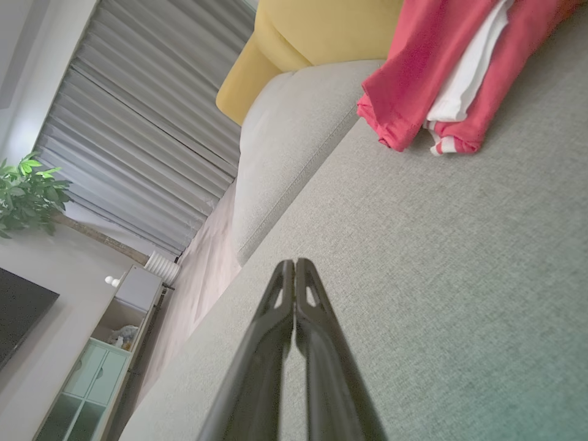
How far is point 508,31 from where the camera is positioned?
18.6cm

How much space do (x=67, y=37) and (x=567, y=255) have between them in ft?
13.333

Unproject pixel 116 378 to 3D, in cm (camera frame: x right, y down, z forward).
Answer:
(-122.6, 108.4, 196.6)

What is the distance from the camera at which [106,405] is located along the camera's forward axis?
1.796 meters

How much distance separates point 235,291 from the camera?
0.406m

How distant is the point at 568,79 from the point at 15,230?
3.779 meters

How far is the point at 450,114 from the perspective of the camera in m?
0.202

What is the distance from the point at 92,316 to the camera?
2.573m

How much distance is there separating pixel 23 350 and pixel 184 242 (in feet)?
7.029

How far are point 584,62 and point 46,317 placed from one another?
3.152 m

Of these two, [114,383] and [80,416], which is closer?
[80,416]

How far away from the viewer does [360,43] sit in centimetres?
71.7

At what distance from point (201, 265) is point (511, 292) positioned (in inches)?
103.65

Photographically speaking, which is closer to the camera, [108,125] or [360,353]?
[360,353]

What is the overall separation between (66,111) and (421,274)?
4151mm

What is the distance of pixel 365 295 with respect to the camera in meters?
0.198

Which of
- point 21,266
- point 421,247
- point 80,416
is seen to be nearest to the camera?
point 421,247

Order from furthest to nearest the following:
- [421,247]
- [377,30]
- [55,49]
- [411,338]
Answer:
[55,49]
[377,30]
[421,247]
[411,338]

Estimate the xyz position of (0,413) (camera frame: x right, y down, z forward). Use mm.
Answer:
(-1803, 1176, 1661)

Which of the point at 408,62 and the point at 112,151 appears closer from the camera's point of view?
the point at 408,62

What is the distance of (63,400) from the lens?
1.695 metres

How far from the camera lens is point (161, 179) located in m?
3.667

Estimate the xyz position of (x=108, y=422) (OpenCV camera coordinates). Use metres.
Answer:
(-1.155, 1.250, 1.734)
